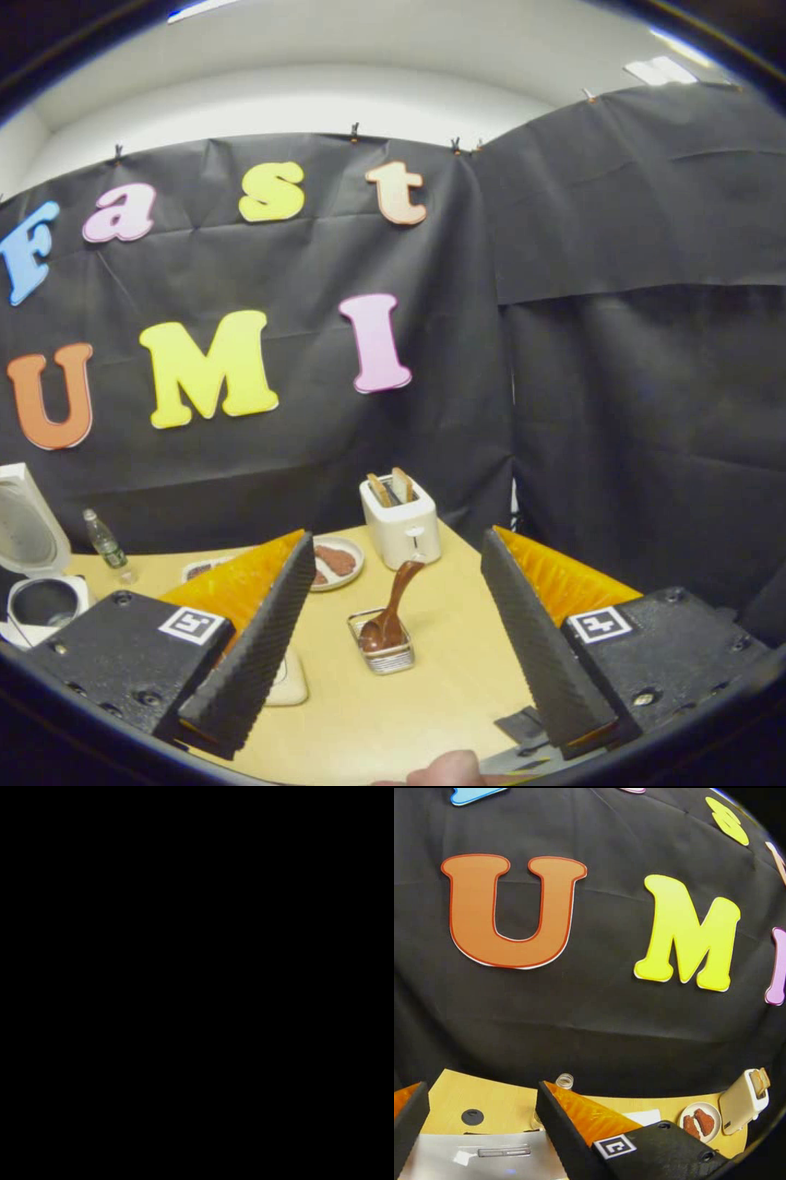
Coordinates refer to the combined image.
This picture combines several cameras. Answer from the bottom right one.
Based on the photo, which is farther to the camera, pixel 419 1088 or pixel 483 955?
pixel 483 955

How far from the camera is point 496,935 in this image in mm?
446

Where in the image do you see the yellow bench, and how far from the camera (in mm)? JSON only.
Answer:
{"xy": [503, 1105], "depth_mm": 429}

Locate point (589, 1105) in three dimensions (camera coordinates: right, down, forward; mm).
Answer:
(7, 79, 120)

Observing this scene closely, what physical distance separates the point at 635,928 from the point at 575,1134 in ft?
1.56

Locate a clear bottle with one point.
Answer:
[563,1082]

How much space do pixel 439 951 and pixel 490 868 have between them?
0.24 m

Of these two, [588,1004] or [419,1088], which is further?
[588,1004]

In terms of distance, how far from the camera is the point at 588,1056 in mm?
571

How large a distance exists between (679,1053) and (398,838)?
97.5 cm

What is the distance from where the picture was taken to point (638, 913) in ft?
1.59

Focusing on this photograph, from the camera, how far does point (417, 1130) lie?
0.08 meters

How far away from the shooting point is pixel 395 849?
11.73 inches

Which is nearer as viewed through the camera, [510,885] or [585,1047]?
[510,885]

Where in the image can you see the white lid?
[486,1162]

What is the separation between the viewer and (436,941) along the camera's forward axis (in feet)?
1.35

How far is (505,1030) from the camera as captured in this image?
1.627 ft

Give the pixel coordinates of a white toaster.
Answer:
(742,1099)

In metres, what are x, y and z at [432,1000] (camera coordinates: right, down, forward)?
(-0.358, 0.042, 0.437)

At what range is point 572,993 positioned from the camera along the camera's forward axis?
1.662 ft

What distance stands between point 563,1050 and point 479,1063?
0.735 ft
